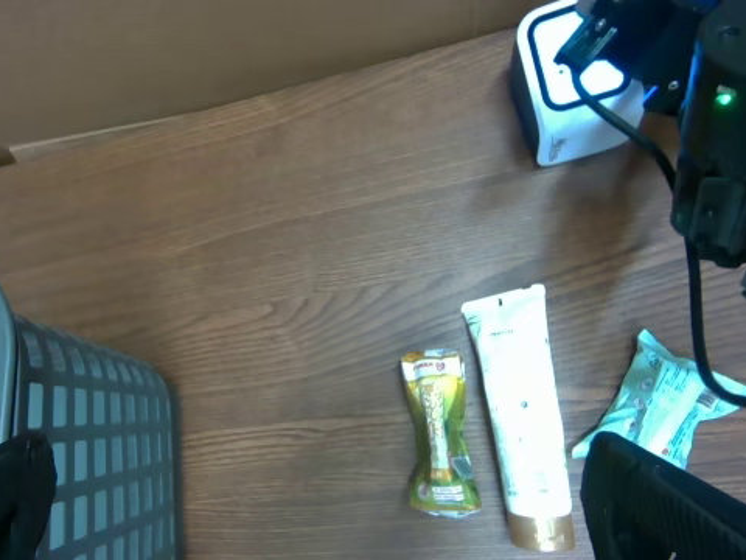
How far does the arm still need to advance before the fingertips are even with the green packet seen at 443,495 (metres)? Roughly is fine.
Looks like 0.21 metres.
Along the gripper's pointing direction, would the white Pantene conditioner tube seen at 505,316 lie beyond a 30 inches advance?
no
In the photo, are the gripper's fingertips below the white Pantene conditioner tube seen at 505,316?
Yes.
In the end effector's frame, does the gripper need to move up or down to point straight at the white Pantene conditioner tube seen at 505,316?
Move down.
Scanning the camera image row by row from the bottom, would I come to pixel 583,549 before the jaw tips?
Yes.
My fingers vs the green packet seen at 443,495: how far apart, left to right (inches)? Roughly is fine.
My estimate is 4 inches right.
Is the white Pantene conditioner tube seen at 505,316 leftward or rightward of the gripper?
Pretty sure it's right.
